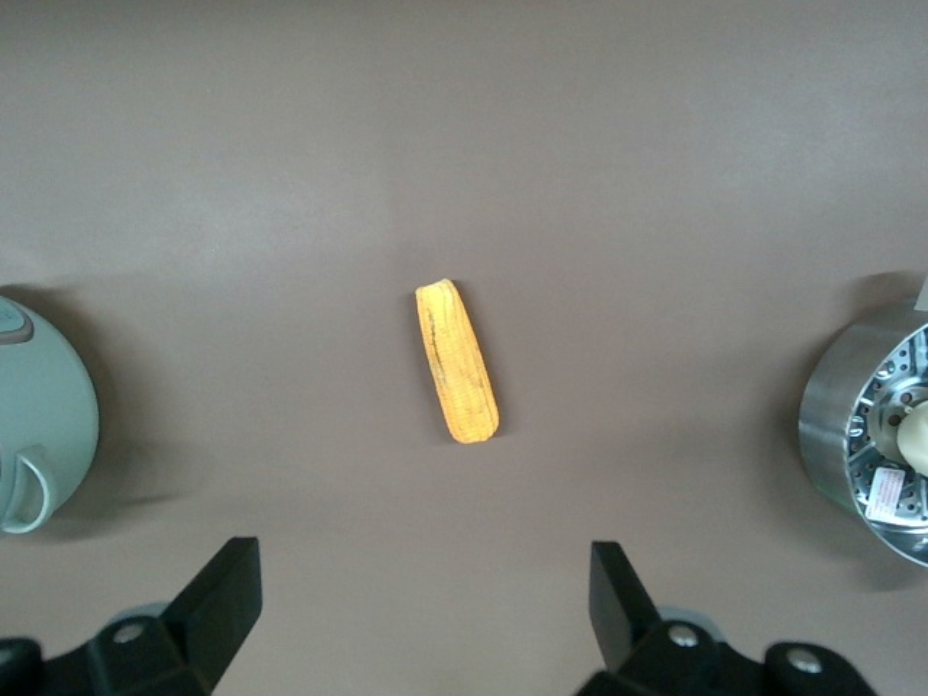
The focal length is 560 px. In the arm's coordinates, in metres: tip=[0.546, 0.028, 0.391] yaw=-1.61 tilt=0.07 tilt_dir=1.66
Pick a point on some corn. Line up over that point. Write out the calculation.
Corn: pixel (457, 361)
Where the gripper would land: (477, 367)
Error right in the image ≈ -0.017 m
Error up in the image ≈ 0.005 m
Image right, in the arm's axes = (cos(yaw), sin(yaw)) = (cos(-1.61), sin(-1.61)) = (-0.039, -0.999)
Image up, in the arm's axes = (-sin(yaw), cos(yaw)) = (0.999, -0.039)
Move = error right * image right + error up * image up = -0.017 * (-0.039, -0.999) + 0.005 * (0.999, -0.039) = (0.006, 0.017) m
Goal = tip + move = (0.546, 0.028) + (0.006, 0.017) = (0.552, 0.045) m
Distance to move = sqrt(0.006^2 + 0.017^2) = 0.018 m
Lined up already (within 0.02 m)? 0.018 < 0.02, so yes
